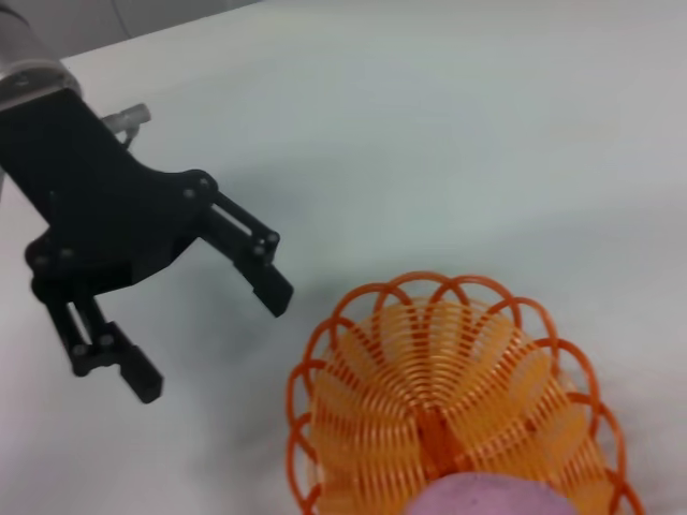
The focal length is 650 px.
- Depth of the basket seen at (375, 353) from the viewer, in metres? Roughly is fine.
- 0.31 m.
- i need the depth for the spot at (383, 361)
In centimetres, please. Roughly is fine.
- 31 cm.
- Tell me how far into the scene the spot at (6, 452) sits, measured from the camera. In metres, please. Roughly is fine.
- 0.34 m.
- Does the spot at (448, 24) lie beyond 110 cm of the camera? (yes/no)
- No.
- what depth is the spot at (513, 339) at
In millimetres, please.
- 289 mm.
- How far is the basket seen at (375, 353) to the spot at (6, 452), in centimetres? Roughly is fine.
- 20 cm.
